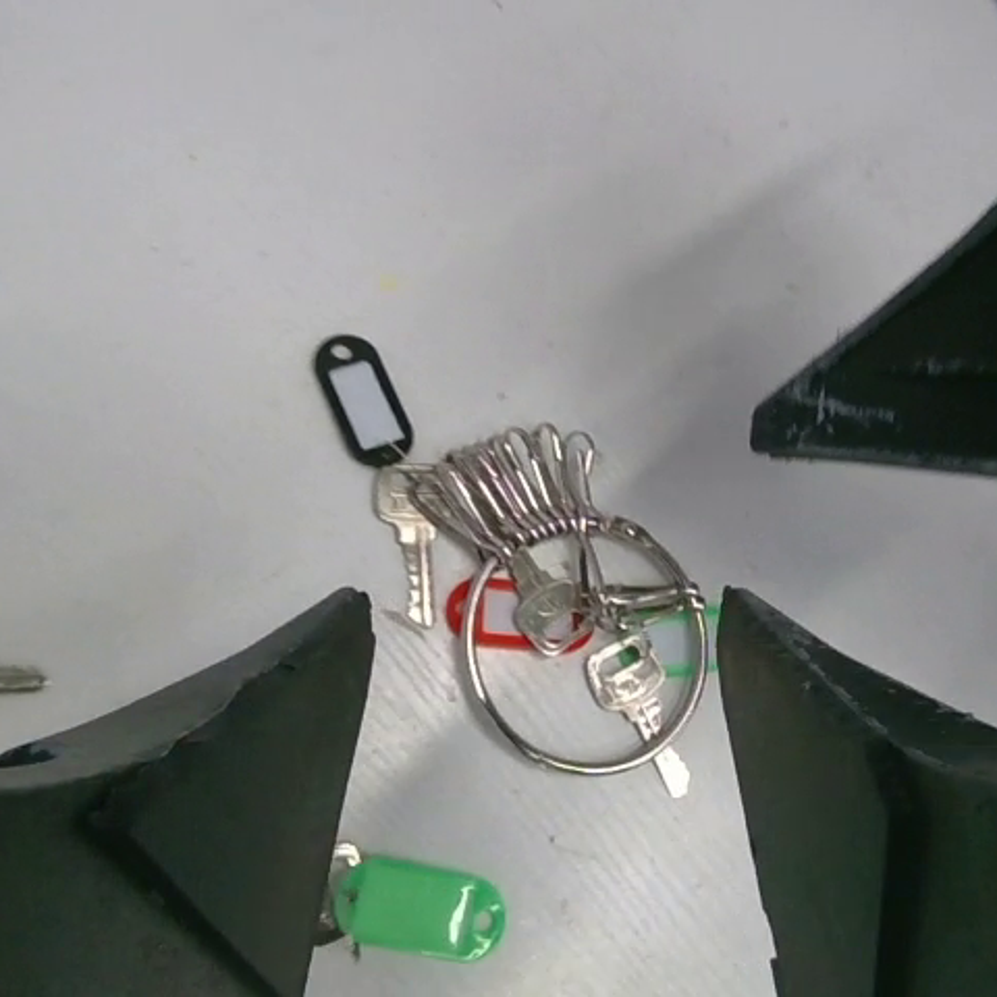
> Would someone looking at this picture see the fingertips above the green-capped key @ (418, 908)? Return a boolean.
true
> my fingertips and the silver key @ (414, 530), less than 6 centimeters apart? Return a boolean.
false
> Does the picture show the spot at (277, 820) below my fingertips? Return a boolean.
true
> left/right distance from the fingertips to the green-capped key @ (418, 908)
left: 1.4 inches
